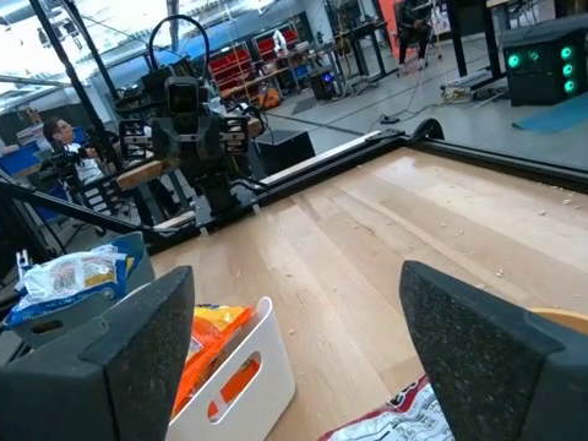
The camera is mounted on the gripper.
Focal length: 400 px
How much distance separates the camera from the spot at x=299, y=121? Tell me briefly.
459 cm.

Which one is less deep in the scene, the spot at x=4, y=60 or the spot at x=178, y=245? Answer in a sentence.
It looks like the spot at x=178, y=245 is nearer.

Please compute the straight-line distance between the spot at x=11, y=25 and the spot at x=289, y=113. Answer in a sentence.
It comes to 302 cm.

